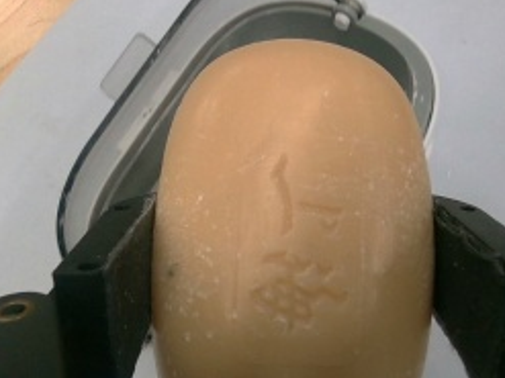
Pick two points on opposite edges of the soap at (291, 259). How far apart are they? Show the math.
Actual size: about 5.4 cm
Endpoints: (154, 259), (432, 259)
Apparent size = 432 - 154 = 278 px
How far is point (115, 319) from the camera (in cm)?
7.3
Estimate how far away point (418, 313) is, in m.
0.084
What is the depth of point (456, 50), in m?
0.195
